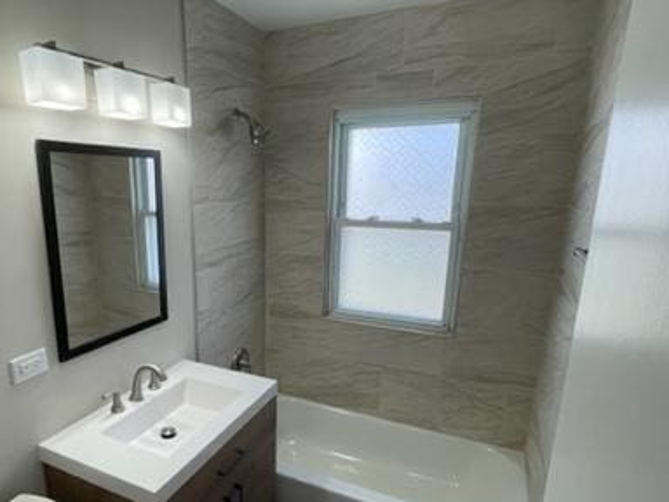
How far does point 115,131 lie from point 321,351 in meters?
1.74

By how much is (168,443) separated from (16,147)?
1.12 m

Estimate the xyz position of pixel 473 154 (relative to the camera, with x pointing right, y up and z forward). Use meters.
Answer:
(0.63, 0.45, 2.32)

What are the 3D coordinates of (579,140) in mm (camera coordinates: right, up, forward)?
(992, 448, 2135)

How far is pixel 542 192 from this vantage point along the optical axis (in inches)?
87.9

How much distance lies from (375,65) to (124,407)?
6.62 feet

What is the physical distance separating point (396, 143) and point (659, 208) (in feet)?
6.57

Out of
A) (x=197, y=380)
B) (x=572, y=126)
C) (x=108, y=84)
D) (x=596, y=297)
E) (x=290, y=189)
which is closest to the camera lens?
(x=596, y=297)

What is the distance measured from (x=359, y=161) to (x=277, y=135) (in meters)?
0.50

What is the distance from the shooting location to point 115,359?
1505 millimetres

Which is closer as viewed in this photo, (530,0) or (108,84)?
(108,84)

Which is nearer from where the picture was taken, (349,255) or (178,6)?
(178,6)

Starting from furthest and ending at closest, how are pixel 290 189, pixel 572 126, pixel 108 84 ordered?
pixel 290 189, pixel 572 126, pixel 108 84

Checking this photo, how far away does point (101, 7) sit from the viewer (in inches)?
55.8

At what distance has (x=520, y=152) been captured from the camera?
2.25 metres

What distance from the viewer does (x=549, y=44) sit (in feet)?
7.11

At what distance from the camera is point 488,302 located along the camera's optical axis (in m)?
2.36

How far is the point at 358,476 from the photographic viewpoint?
245cm

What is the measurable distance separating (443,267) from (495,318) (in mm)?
362

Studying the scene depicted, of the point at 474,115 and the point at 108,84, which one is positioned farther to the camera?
the point at 474,115

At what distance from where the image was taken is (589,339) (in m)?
0.79

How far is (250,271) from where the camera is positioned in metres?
2.49

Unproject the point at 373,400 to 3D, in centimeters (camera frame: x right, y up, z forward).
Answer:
(20, -91, 259)
